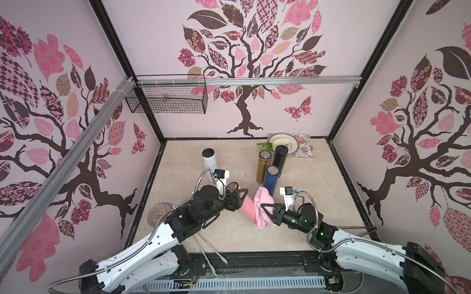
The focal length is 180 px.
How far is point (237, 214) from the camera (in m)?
0.89
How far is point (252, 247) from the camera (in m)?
0.80
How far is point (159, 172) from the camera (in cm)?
105.6
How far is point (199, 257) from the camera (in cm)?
76.4
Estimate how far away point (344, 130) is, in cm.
116.0
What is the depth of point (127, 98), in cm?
83.3
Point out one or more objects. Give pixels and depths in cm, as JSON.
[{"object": "white round plate", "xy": [286, 139], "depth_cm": 116.8}, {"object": "black base rail", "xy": [232, 264], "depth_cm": 76.3}, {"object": "floral rectangular tray", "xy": [306, 149], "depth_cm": 117.5}, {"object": "diagonal aluminium left bar", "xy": [63, 172], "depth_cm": 53.3}, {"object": "black wire basket", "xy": [141, 98], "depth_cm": 98.0}, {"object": "toy napa cabbage", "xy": [277, 141], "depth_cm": 115.5}]
